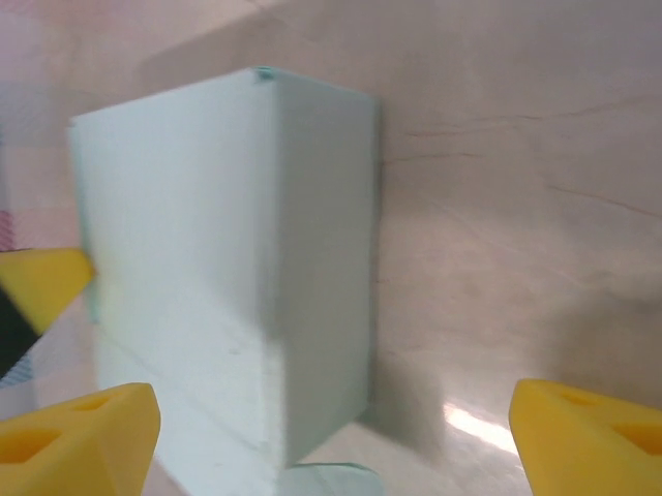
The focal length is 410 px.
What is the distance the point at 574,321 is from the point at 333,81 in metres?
0.10

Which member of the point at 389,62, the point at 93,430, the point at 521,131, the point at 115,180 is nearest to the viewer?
the point at 93,430

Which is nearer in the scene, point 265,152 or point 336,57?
point 265,152

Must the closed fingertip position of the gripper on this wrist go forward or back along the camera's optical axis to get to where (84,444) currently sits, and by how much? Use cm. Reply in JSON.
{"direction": "back", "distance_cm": 2.5}

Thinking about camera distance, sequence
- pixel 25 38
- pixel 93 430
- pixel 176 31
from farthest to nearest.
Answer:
1. pixel 25 38
2. pixel 176 31
3. pixel 93 430

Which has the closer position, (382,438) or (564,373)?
(564,373)

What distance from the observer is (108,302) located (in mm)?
187

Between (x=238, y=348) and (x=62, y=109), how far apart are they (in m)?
0.32

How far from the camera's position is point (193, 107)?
115 millimetres

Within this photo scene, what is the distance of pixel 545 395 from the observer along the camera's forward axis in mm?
80

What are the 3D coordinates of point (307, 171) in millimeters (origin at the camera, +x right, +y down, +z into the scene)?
(-5, -20, 104)

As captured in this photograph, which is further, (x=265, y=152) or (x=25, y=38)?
(x=25, y=38)

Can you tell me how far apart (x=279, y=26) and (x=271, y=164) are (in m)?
0.08

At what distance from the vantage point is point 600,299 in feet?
0.29

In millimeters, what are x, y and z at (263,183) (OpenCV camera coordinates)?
(-15, -16, 99)

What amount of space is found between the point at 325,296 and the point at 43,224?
41.9 centimetres

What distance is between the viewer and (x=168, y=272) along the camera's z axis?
0.458 feet

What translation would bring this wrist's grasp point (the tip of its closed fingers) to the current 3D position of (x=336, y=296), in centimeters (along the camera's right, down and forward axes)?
(0.2, -2.1, 2.6)

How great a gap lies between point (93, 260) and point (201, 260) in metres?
0.10

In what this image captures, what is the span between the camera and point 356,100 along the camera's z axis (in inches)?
4.51

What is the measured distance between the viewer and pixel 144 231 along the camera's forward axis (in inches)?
5.86

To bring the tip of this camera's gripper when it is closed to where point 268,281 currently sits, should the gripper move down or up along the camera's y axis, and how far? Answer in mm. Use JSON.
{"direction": "up", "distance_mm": 27}

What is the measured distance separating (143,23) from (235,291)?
0.18m

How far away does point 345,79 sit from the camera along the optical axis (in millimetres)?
129

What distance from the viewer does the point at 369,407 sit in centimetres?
14.1

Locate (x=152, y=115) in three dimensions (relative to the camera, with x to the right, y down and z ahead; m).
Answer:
(-0.057, -0.044, 0.133)

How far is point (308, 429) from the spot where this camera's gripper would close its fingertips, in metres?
0.03
